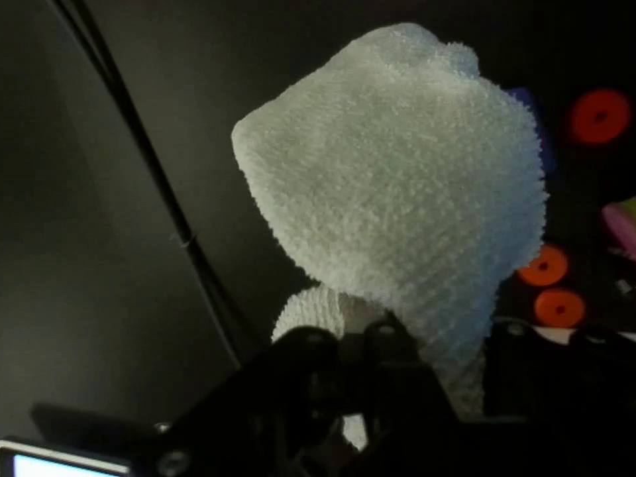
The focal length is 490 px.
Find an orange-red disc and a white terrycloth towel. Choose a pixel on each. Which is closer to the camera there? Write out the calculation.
Orange-red disc: pixel (560, 305), depth ≈ 39.9 cm
White terrycloth towel: pixel (439, 204), depth ≈ 13.2 cm
Compare the depths: 13.2 < 39.9
Closer: white terrycloth towel
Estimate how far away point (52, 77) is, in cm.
39.5
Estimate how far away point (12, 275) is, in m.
0.503
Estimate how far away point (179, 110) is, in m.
0.390
